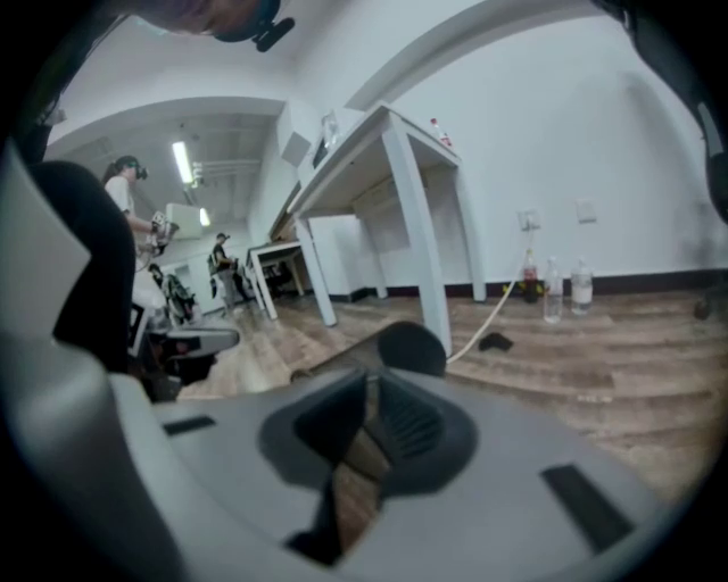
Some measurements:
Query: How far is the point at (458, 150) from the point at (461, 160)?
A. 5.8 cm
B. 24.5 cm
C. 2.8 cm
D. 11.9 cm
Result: A
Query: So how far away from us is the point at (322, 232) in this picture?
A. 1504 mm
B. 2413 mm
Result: A
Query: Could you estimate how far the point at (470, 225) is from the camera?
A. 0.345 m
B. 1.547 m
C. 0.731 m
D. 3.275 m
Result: C
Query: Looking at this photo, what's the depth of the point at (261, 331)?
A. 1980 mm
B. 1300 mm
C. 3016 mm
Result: B
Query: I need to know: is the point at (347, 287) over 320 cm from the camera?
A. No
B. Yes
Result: A
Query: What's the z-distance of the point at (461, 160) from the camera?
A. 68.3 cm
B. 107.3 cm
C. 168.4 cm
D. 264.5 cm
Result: A
